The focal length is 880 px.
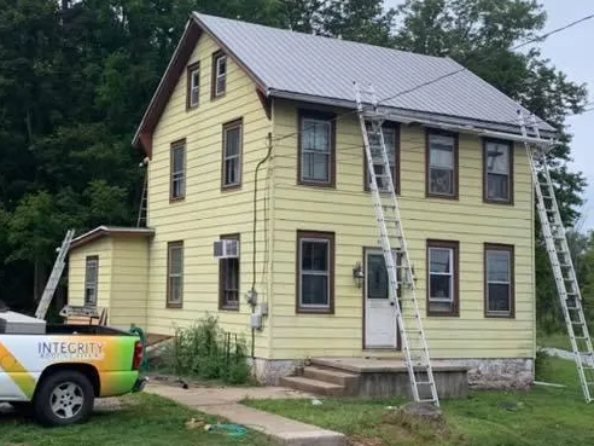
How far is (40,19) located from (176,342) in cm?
1946

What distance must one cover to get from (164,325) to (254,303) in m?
4.46

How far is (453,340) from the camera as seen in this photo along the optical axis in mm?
18729

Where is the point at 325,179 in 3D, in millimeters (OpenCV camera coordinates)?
(551, -869, 17607)

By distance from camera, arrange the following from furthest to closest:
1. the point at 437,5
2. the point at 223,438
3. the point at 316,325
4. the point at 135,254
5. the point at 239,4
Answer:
the point at 437,5 → the point at 239,4 → the point at 135,254 → the point at 316,325 → the point at 223,438

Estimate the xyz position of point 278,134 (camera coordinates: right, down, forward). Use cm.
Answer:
(-37, -170, 1697)

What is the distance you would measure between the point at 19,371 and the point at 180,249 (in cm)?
980

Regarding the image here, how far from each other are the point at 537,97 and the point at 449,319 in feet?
64.7

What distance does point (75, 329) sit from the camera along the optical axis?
37.8 feet

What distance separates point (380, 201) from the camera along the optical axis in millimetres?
17433

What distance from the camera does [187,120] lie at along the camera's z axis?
67.6ft

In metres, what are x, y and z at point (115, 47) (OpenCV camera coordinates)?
(-7.20, -6.94, 34.26)

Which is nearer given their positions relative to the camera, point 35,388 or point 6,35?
point 35,388

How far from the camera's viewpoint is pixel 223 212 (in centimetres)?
1840

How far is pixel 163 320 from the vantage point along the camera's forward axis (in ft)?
67.7

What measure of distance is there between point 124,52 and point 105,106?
219 centimetres

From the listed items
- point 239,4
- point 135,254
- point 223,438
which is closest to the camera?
point 223,438

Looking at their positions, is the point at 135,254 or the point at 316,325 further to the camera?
the point at 135,254

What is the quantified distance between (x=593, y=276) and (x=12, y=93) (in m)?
38.9

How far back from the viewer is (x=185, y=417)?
39.4 ft

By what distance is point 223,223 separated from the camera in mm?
18375

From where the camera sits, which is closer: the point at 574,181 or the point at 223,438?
the point at 223,438

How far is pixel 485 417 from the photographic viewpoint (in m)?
13.7
